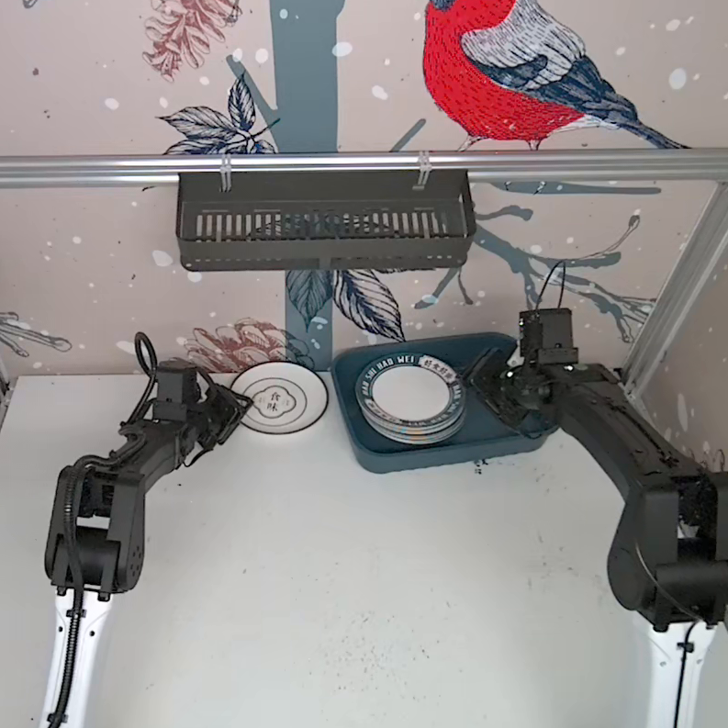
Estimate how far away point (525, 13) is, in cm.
82.8
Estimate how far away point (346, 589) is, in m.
0.960
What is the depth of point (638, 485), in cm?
58.5
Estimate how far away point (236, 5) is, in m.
0.821
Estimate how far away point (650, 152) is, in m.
0.944
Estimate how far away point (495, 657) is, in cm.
89.4
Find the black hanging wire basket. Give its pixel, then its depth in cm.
(281, 221), 107.5 cm
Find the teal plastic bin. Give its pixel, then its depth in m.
(375, 451), 1.076 m
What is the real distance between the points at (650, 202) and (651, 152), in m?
0.082
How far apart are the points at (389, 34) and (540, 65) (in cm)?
20.4
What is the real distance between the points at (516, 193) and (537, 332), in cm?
29.8
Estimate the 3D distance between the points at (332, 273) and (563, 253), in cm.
37.3
